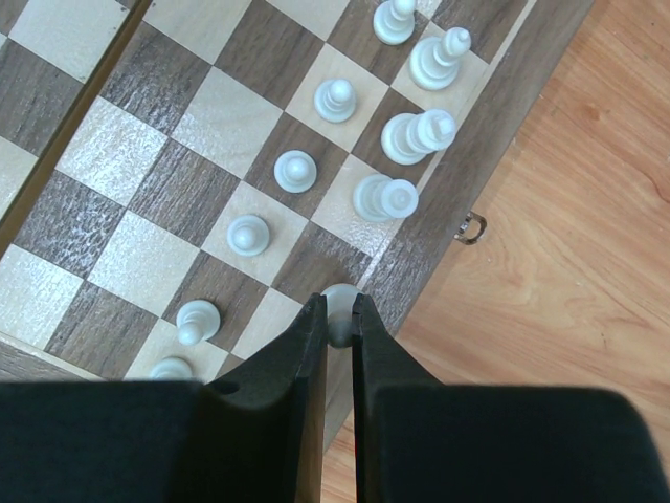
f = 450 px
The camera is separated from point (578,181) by 21 centimeters.
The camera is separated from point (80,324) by 17 centimeters.
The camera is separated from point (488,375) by 22 centimeters.
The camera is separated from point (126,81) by 16 centimeters.
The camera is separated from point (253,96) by 17 centimeters.
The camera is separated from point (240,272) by 18 centimeters.
